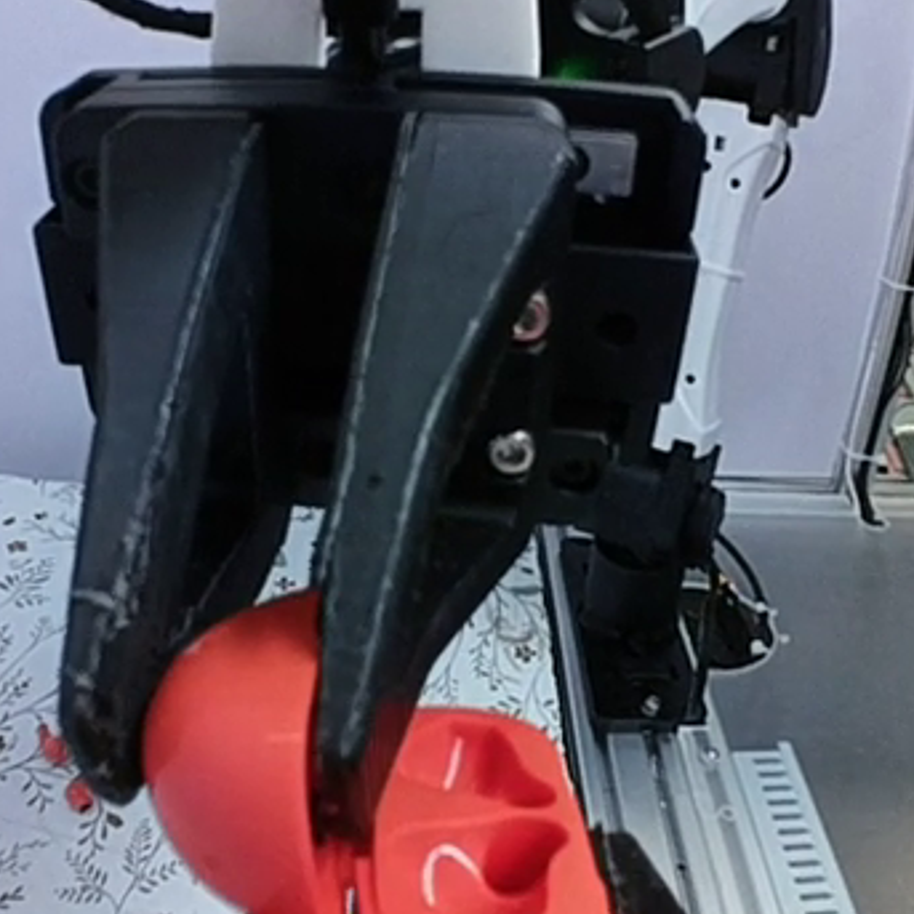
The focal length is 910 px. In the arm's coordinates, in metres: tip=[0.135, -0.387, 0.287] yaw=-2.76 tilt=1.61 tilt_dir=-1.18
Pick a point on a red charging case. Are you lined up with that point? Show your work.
Red charging case: pixel (480, 899)
Where the gripper would land, going straight down: (466, 869)
Offset right in the image ≈ 0.000 m
Offset up in the image ≈ -0.019 m
Image right, in the arm's axes = (cos(yaw), sin(yaw)) = (cos(-2.76), sin(-2.76)) = (-0.928, -0.372)
Image up, in the arm's axes = (-sin(yaw), cos(yaw)) = (0.372, -0.928)
Move = offset right · image right + offset up · image up = 0.000 · (-0.928, -0.372) + (-0.019) · (0.372, -0.928) = (-0.007, 0.018) m
Target = tip + move = (0.135, -0.387) + (-0.007, 0.018) = (0.128, -0.369) m
Distance to move = √((-0.007)² + 0.018²) = 0.019 m
Lined up (within 0.02 m)? 0.019 < 0.02, so yes
